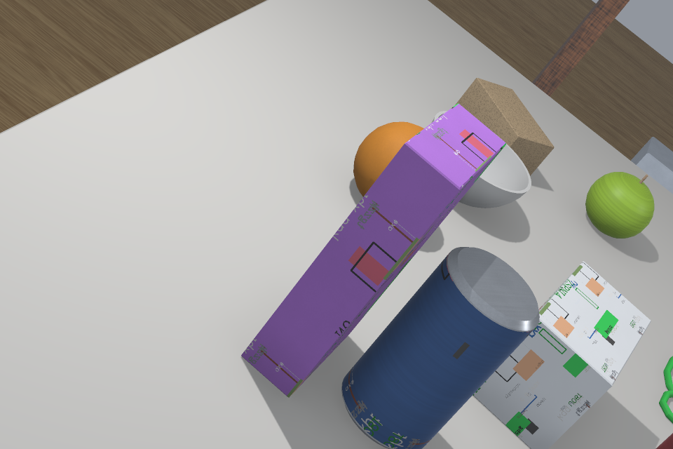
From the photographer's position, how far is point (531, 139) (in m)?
1.13

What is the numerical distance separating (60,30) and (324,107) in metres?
1.61

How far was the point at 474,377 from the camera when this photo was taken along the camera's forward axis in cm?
70.2

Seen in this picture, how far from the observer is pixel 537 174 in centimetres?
120.0

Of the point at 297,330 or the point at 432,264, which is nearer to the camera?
the point at 297,330

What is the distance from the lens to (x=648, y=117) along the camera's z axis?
4439 millimetres

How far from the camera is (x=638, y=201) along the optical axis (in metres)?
1.15

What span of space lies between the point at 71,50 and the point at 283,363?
6.216 ft

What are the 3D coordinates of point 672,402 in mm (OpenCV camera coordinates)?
(279, 147, 1000)

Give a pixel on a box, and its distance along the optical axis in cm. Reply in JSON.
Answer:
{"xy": [373, 246], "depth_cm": 66.5}

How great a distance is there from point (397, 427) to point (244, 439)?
0.10 m

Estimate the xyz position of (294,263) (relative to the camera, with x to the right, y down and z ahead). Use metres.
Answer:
(-0.029, 0.027, 0.830)

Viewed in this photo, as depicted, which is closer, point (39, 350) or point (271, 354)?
point (39, 350)

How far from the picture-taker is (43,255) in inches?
27.10

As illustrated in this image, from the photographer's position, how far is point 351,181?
966mm

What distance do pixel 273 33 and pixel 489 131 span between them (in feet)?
1.37

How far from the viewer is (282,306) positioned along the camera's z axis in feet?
2.29

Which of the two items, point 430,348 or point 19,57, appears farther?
point 19,57
